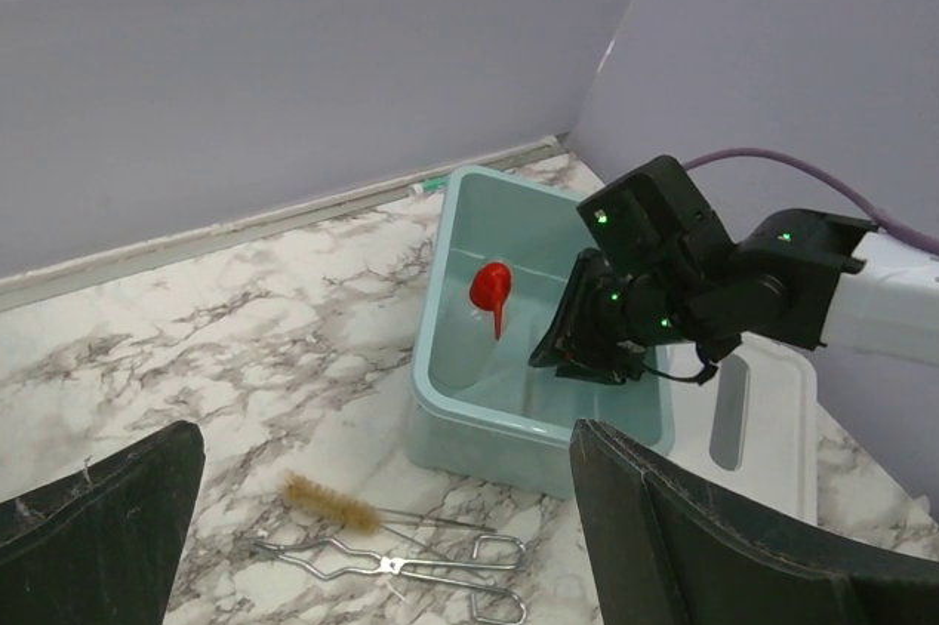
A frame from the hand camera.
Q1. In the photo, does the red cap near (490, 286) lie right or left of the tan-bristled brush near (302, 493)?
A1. right

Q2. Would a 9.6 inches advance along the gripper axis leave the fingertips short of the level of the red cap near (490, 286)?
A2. yes

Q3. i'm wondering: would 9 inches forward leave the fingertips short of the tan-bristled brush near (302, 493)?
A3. no

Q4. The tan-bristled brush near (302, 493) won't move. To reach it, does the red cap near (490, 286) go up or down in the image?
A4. down

